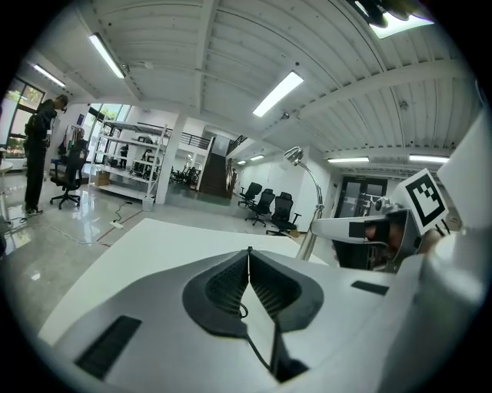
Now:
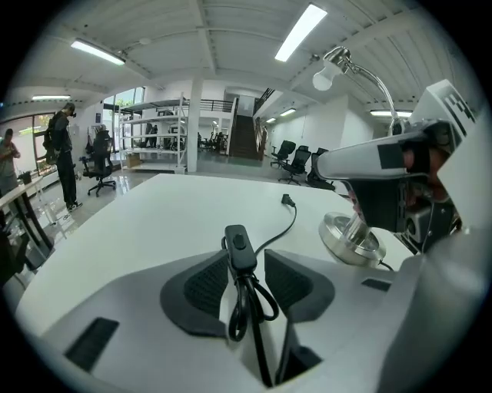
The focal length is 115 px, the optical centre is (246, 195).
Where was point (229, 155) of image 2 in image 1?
[199, 191]
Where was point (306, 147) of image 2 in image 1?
[271, 190]
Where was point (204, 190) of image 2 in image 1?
[189, 241]
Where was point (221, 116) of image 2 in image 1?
[197, 151]
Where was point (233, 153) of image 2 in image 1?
[203, 189]
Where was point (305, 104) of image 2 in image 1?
[273, 152]
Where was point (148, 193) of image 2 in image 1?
[143, 240]
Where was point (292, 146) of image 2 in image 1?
[259, 188]
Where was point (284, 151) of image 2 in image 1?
[251, 192]
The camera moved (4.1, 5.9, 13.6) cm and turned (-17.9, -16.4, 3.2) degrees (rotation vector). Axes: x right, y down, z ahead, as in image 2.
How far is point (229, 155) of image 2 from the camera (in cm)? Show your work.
Match in image 1: (199, 191)
Lens distortion: small
With the camera's turn undone = (199, 191) rotated by (17.9, 16.4, -3.2) degrees = (232, 157)
Shift in x = 232 - 229 = 3 px, too small to triangulate
Depth by eye ≈ 476.8 cm
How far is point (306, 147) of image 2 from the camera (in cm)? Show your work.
Match in image 1: (271, 190)
Lens distortion: too large to triangulate
Depth by eye ≈ 281.7 cm
